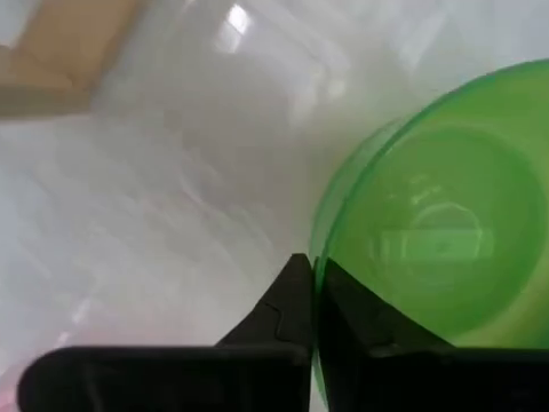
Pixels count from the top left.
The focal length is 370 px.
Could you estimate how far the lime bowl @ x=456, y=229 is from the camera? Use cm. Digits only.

13.9

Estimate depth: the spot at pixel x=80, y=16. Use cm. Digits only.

12.1

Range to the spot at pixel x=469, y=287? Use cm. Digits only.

14.4

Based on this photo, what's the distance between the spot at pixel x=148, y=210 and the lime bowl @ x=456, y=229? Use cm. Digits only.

11.8

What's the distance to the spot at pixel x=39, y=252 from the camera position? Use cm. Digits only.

14.1

